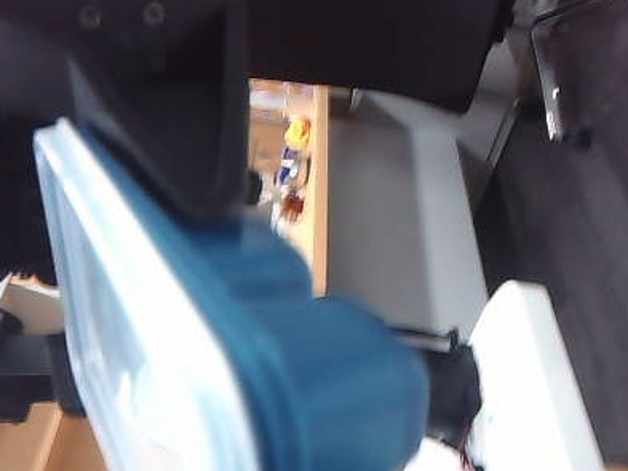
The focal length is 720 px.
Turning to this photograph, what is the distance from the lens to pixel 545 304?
0.462m

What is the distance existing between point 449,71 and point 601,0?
0.452 m

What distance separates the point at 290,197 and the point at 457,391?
1816mm

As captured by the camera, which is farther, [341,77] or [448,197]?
[448,197]

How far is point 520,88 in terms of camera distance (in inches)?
105.25

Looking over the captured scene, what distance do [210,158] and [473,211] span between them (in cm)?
284.9

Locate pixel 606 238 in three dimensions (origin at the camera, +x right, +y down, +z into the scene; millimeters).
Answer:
(750, 9, 1857)

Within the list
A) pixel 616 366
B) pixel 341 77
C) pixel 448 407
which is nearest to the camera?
pixel 448 407

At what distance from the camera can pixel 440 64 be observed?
1.975 m

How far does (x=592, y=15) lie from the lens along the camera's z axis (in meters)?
2.143

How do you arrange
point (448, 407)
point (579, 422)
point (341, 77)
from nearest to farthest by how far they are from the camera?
point (579, 422) < point (448, 407) < point (341, 77)

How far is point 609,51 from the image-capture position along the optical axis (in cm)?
200.5

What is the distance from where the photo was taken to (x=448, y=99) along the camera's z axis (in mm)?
2043

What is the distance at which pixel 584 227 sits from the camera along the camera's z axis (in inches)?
78.32

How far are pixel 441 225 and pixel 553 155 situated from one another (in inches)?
16.41

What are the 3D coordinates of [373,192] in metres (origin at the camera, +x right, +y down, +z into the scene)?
(0.205, -0.148, 2.519)

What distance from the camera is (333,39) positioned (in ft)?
6.198

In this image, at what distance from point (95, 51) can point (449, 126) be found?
2794mm

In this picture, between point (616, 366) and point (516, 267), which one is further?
point (516, 267)

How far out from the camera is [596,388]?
1.773 metres

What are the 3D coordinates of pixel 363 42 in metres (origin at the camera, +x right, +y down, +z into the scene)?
(0.128, -0.495, 1.905)

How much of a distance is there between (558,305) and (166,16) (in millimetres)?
2042
